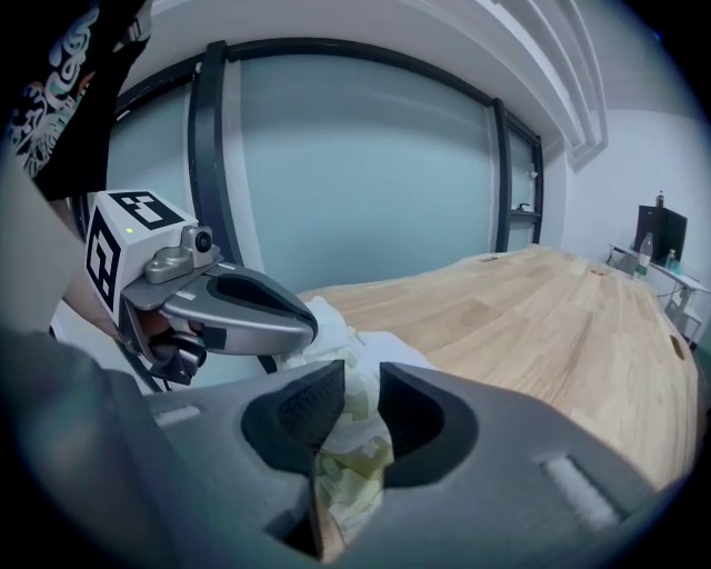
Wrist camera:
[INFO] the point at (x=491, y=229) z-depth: 1.084m.
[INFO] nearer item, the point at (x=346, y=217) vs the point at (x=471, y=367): The point at (x=471, y=367).
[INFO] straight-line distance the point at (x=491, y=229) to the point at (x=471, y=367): 1.367m.
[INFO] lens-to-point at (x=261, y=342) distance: 0.100m.
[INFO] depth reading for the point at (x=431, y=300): 0.341m.
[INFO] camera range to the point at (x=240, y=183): 0.553m.
